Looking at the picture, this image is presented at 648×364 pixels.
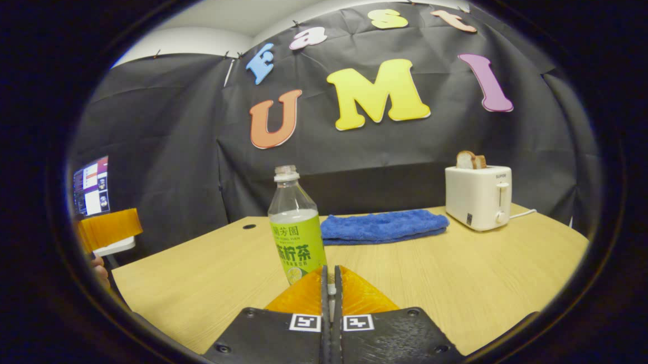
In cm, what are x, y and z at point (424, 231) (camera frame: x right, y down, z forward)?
(23.1, 12.8, 35.3)

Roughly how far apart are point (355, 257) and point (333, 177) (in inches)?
14.98

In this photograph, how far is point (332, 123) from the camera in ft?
2.156

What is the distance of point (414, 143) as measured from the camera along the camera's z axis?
52.9 centimetres

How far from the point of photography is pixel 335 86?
64.3cm

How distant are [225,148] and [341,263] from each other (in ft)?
2.948

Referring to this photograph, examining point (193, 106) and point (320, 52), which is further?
point (193, 106)

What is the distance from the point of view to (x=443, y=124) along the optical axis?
0.471m

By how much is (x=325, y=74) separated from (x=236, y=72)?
2.551 feet

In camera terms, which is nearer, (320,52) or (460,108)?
(460,108)

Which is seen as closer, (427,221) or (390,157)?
(427,221)

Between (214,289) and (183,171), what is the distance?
793mm

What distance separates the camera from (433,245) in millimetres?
306

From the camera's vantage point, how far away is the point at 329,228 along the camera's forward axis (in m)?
0.472

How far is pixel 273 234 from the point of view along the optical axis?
0.644 feet

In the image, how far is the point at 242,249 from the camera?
0.424 metres

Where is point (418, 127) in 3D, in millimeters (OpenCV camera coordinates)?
(313, -211, 517)

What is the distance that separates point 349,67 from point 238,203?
0.937 m

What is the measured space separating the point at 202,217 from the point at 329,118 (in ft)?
2.760

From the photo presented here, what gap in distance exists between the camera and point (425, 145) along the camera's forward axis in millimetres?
510

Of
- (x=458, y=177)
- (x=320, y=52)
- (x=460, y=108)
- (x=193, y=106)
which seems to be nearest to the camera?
(x=458, y=177)

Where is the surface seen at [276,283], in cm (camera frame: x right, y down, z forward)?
(-8.6, 19.8, 25.8)

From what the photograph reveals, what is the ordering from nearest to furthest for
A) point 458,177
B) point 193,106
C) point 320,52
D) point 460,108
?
point 458,177 → point 460,108 → point 320,52 → point 193,106
